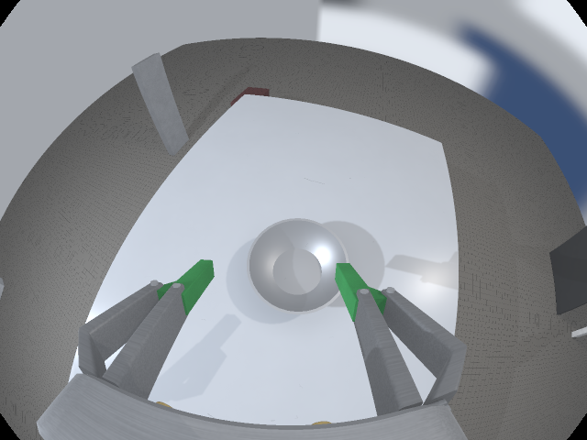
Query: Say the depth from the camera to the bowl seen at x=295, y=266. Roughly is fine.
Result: 26 cm
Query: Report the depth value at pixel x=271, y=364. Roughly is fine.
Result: 20 cm
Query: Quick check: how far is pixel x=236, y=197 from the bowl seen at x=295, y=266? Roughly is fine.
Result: 14 cm
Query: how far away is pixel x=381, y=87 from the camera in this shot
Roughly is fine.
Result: 210 cm
